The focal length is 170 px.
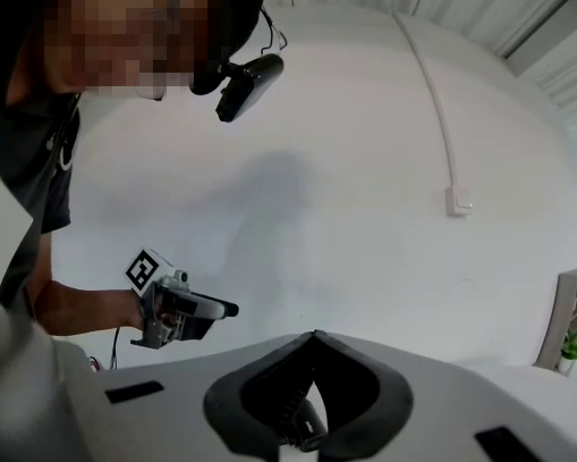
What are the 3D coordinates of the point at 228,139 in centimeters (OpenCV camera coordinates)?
(-19.6, -29.1, 51.6)

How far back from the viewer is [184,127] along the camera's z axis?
0.551 meters

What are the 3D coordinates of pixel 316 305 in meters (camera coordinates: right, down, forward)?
(0.077, 0.215, 0.458)

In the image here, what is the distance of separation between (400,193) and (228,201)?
0.504m

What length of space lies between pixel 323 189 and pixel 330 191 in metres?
0.020

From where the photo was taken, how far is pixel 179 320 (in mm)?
238

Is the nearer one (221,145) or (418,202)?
(418,202)

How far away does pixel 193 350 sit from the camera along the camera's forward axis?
51.6 cm

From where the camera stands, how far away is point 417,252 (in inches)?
16.24

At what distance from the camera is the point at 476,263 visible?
1.199 feet

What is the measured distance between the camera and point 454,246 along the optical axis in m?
0.388

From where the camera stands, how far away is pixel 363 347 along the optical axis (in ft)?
1.379

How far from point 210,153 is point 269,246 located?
35.6 cm

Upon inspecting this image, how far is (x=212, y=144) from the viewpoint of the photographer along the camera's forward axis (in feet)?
1.720

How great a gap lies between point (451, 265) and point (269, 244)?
0.576 m

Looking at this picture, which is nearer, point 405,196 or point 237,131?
point 405,196

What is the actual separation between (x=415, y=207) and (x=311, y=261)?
34.9 centimetres

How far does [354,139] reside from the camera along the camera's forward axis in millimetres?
454

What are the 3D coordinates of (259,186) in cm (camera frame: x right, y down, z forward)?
(-8.6, -12.7, 49.2)

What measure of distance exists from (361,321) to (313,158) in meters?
0.500

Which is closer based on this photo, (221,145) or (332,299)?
(332,299)
